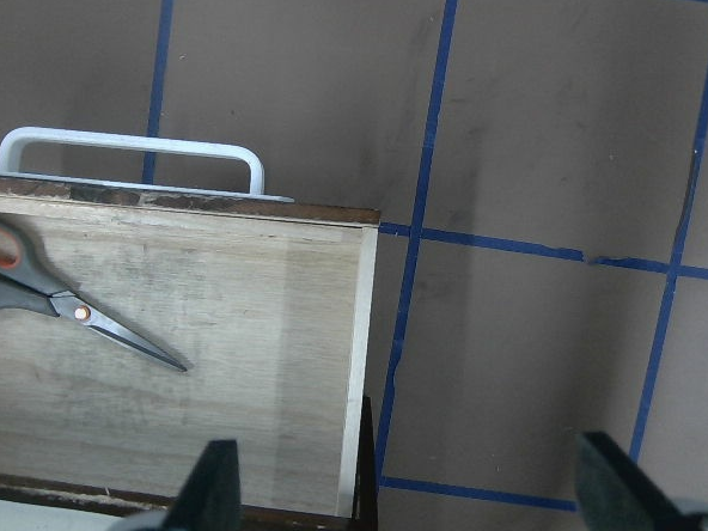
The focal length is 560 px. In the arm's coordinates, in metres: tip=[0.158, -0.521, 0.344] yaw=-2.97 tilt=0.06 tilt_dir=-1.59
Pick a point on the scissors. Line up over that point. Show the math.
Scissors: at (16, 280)
Where the gripper would land: (375, 291)
Offset right in the image ≈ -0.247 m
Offset up in the image ≈ 0.030 m
Image right, in the arm's axes = (cos(yaw), sin(yaw)) = (cos(-2.97), sin(-2.97)) = (-0.985, -0.171)
Image up, in the arm's axes = (-sin(yaw), cos(yaw)) = (0.171, -0.985)
Move = offset right × image right + offset up × image up = -0.247 × (-0.985, -0.171) + 0.030 × (0.171, -0.985) = (0.248, 0.013) m
New position = tip + move = (0.158, -0.521) + (0.248, 0.013) = (0.406, -0.508) m
Length of the move = √(0.248² + 0.013²) = 0.248 m
Lined up already (within 0.02 m)? 0.248 ≥ 0.02, so no
